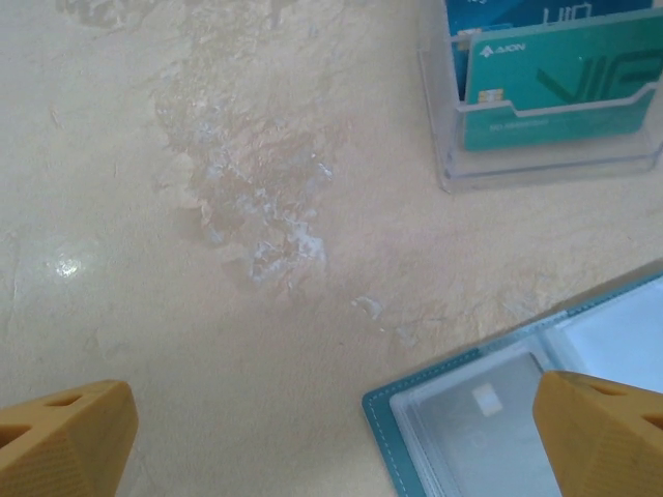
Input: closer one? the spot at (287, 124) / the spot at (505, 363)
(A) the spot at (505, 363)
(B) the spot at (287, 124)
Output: A
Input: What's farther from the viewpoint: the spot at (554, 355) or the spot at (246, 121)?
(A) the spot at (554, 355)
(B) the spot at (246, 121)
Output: B
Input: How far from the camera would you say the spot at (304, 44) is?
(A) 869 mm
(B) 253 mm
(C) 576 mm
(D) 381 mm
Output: B
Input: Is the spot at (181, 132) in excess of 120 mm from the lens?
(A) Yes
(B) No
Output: A
